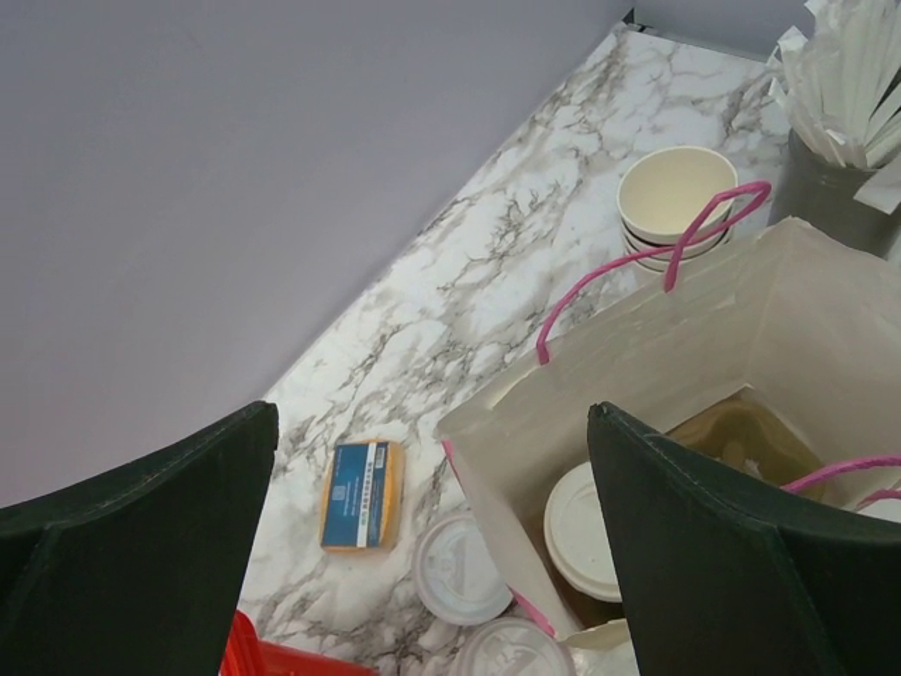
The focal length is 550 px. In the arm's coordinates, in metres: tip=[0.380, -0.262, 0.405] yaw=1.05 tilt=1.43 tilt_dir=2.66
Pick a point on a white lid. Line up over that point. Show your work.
White lid: at (458, 580)
Where the gripper would land: (564, 565)
Offset right in the picture ≈ -0.107 m
Offset up in the picture ≈ 0.012 m (measured parallel to the ground, though from here the point appears below the landing spot)
Picture right, in the arm's axes = (cos(yaw), sin(yaw)) = (cos(1.05), sin(1.05)) = (0.498, 0.867)
Picture up, in the arm's axes = (-sin(yaw), cos(yaw)) = (-0.867, 0.498)
Move = offset right × picture right + offset up × picture up = -0.107 × (0.498, 0.867) + 0.012 × (-0.867, 0.498) = (-0.064, -0.087) m
Goal = tip + move = (0.380, -0.262) + (-0.064, -0.087) = (0.316, -0.349) m
Length of the move = √((-0.064)² + (-0.087)²) = 0.108 m
Already lined up (within 0.02 m)? 0.108 ≥ 0.02, so no
